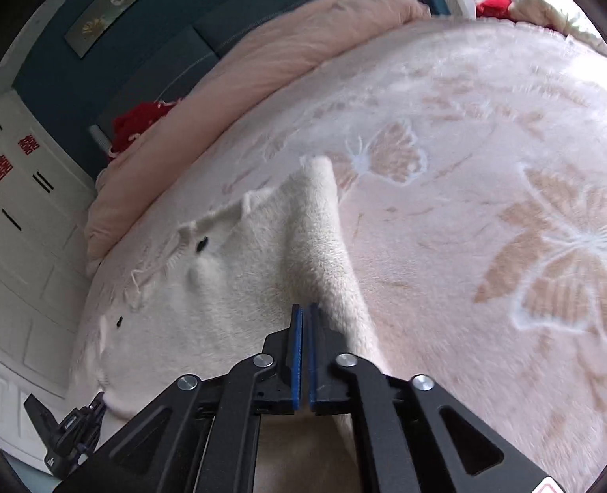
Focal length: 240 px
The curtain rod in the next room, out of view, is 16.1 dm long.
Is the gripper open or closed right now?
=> The gripper looks closed, with its two fingertips nearly together.
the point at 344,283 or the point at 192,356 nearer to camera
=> point at 344,283
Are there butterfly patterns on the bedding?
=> Yes, there are.
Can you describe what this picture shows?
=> A black gripper is over a cream, fuzzy piece of fabric lying on a pink patterned bed, with a rolled-back pink quilt and white cupboards behind.
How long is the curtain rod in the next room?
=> 16.1 dm
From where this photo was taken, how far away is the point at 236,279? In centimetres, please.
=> 18
